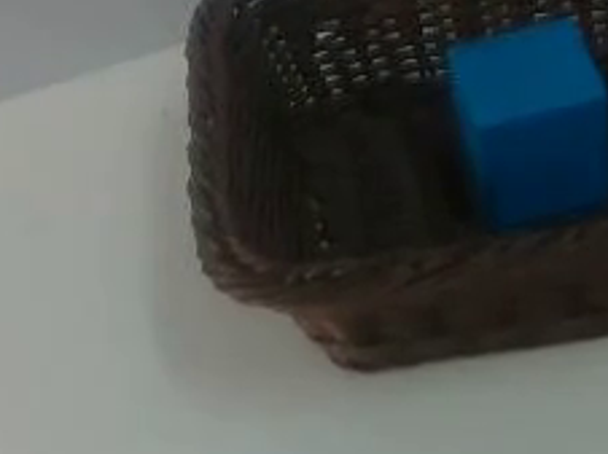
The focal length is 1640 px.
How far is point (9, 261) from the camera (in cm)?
66.1
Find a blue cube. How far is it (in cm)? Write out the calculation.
Location: (528, 84)
Edge pixels: (464, 141), (606, 110)
Apparent span = sqrt((606 - 464)^2 + (141 - 110)^2) = 145 px
Real span ≈ 5.2 cm
Depth = focal length * real span / apparent span = 1640 * 5.2 / 145 = 58.8 cm
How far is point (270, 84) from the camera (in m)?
0.657
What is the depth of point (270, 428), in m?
0.588
